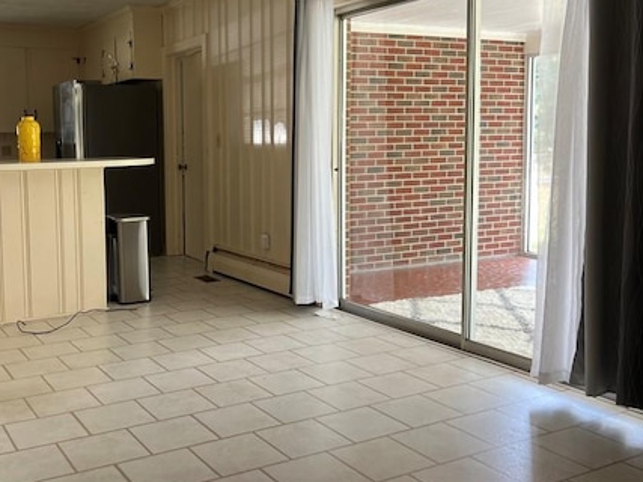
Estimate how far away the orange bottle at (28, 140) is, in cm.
477.3
